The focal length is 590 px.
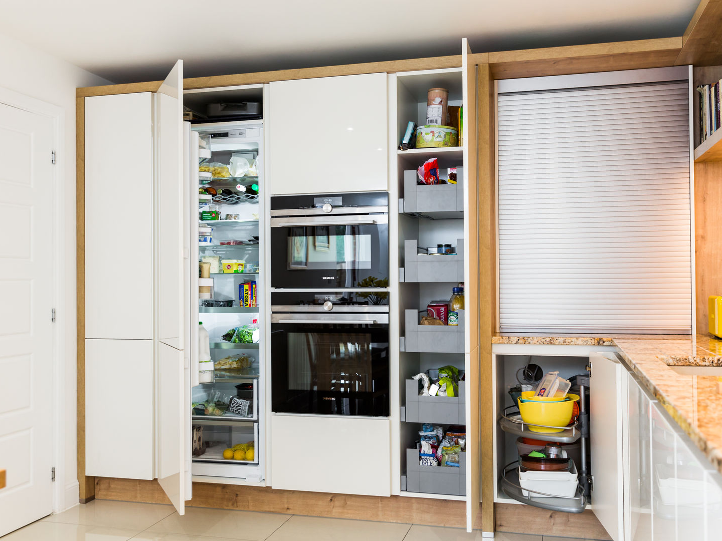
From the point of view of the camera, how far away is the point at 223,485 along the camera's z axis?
3155 millimetres

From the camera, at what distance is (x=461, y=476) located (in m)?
2.75

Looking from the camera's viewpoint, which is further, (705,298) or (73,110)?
(73,110)

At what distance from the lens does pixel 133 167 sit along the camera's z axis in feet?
10.4

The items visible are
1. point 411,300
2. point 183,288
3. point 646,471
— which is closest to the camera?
point 646,471

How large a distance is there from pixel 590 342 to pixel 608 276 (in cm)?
42

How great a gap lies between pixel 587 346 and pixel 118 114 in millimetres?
2677

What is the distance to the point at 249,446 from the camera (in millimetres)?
3163

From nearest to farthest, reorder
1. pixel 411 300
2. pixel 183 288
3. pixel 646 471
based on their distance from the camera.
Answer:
pixel 646 471 < pixel 183 288 < pixel 411 300

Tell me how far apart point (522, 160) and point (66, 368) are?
8.59 ft

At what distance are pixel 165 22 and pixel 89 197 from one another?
42.7 inches

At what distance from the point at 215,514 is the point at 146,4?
8.13ft

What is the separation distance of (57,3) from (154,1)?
41 cm

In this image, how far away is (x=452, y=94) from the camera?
320cm

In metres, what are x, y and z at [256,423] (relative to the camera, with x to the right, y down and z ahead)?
(-0.54, 0.80, 3.07)

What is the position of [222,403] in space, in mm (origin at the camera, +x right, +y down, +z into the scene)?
(-769, 742, 3282)

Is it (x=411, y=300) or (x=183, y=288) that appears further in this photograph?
(x=411, y=300)

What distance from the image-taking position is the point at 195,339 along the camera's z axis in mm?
2661

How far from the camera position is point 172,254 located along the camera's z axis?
2.66m

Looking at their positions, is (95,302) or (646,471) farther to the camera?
(95,302)

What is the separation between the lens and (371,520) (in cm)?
295

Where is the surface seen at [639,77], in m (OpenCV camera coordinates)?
(1.34, -0.93, 2.79)

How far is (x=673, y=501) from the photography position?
1.28 meters
